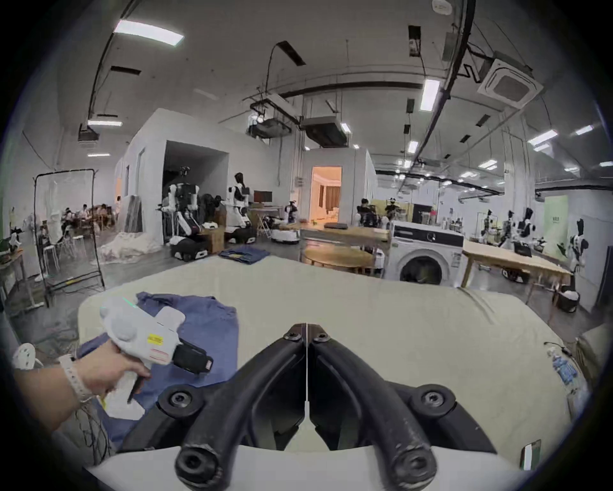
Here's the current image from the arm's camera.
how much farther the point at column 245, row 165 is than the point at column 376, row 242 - 3.54m
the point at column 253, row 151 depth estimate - 5.12m
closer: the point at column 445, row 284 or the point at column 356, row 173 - the point at column 445, row 284
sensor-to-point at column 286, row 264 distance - 1.05m
